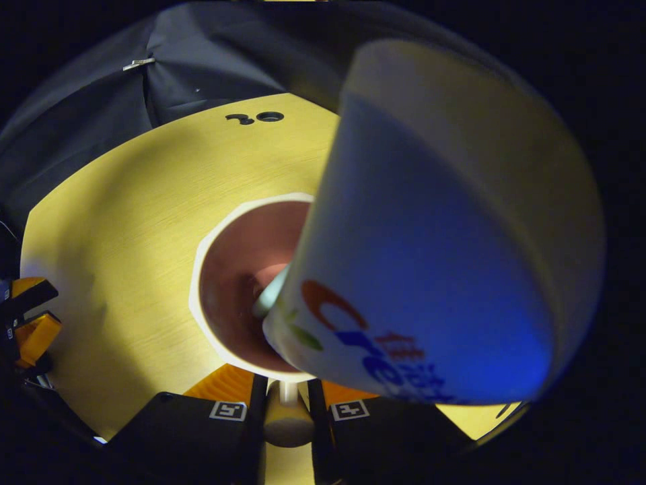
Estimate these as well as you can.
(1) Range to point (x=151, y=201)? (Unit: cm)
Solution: 23.3 cm.
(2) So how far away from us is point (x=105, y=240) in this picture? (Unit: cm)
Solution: 19.2 cm.
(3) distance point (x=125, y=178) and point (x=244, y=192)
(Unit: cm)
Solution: 26.5 cm.
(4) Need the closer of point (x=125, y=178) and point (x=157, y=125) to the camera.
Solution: Point (x=125, y=178).
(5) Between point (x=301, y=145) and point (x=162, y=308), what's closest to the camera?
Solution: Point (x=162, y=308).
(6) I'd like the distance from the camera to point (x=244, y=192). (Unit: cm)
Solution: 25.8 cm.
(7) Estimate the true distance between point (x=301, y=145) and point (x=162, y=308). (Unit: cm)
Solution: 32.9 cm.
